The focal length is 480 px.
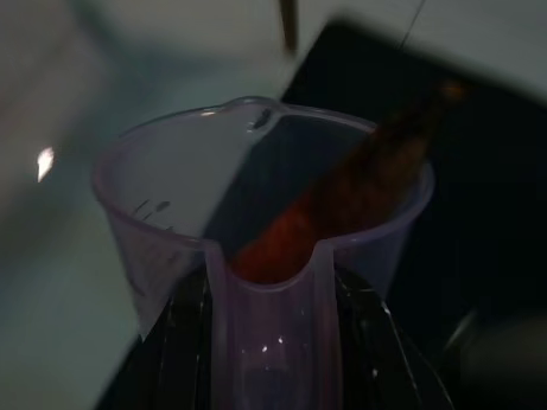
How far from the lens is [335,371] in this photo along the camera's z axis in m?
0.084

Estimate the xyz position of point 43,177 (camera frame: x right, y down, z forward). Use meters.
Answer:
(-0.410, -0.050, 0.818)

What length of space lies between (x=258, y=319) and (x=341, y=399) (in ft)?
0.070

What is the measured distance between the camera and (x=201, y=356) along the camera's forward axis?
7.3cm

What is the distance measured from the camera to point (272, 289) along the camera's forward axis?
95mm

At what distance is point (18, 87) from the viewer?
88.6 centimetres

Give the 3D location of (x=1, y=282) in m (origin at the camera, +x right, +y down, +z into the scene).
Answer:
(-0.460, 0.132, 0.765)

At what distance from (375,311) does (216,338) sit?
27 mm

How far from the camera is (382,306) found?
0.277 feet

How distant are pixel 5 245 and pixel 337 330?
0.841 meters

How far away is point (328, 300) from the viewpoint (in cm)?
9.0

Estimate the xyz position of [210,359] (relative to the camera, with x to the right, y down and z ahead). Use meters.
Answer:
(-0.010, 0.025, 0.076)

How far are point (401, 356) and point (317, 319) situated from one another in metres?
0.020

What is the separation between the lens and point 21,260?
0.776 m

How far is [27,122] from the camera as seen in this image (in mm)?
856

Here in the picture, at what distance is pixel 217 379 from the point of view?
8.0 centimetres
